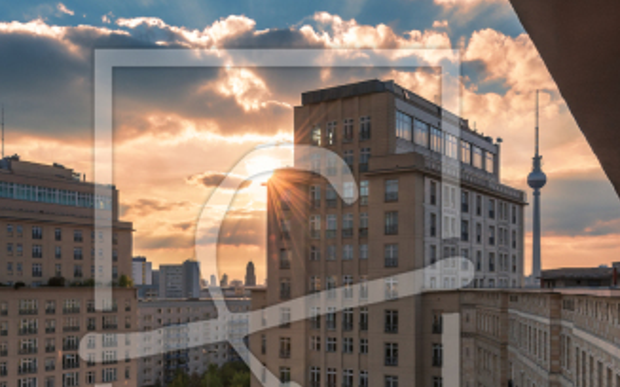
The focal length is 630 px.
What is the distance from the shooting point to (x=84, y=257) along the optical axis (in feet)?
223

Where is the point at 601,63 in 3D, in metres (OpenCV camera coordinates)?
(4.22, -1.80, 9.77)

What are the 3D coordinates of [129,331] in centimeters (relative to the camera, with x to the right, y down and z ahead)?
(-2070, 1594, 6946)

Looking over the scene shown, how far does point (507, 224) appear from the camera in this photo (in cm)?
5238

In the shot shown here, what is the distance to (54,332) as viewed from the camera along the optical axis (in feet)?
196

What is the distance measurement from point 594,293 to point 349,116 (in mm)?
29645

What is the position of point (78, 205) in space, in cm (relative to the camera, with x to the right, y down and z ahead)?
(-2601, 172, 6951)

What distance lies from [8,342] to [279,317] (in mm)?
29892

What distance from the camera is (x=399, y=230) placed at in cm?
3966

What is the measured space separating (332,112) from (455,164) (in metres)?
9.40

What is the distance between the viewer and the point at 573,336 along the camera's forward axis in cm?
1674

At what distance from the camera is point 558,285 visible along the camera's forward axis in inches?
1568

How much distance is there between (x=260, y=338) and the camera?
4242cm

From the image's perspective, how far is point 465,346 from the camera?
3514 cm

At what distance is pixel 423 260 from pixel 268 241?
10.8 metres

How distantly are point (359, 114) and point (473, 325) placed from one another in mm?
16089

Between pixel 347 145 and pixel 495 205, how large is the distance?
15.1m

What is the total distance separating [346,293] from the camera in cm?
4010
